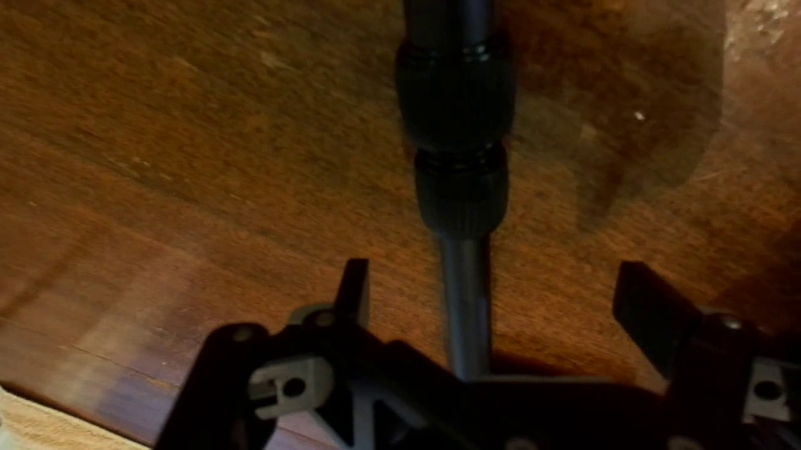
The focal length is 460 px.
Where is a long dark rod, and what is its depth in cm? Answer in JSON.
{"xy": [463, 252], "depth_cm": 17.5}
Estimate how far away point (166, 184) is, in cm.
21.0
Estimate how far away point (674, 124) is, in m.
0.148
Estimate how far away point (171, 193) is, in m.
0.213
